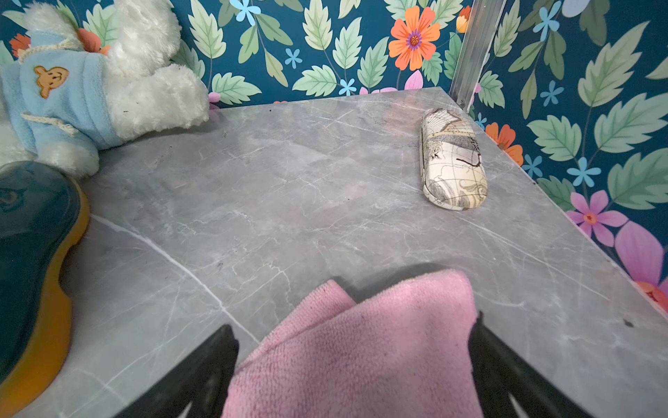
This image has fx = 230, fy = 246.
(1) gripper cam: up or down to line up with the pink cloth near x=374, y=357?
Solution: down
(2) In which direction and by how much should the end effector translate sideways to align with the pink cloth, in cm? Leave out the unit. Use signs: + is right.
Solution: 1.7
(3) How far away along the pointing direction is the pink cloth from the gripper fingertips, in cm? Leave out the unit.
Solution: 1.8
